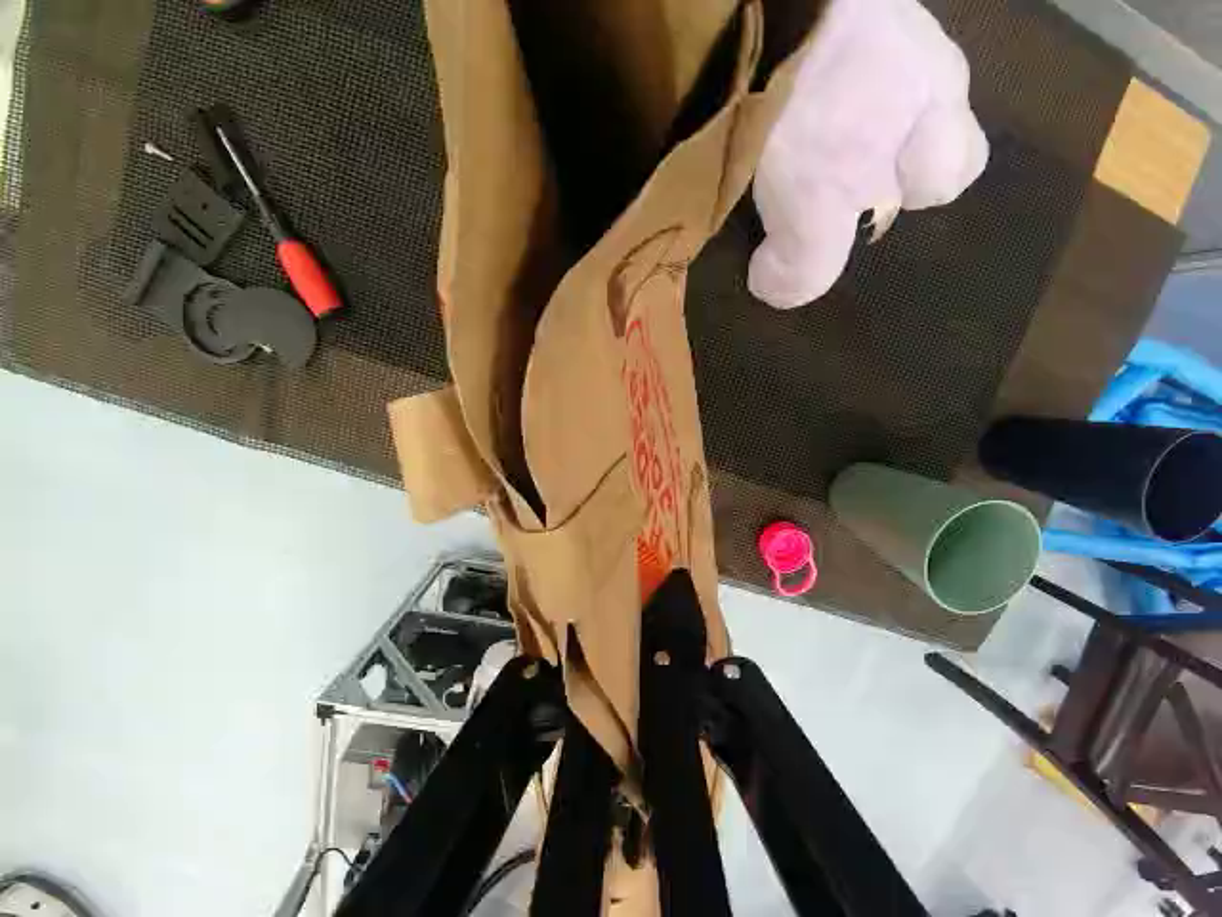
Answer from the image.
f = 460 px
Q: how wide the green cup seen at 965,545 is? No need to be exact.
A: 81mm
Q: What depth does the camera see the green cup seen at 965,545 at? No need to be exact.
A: 382mm
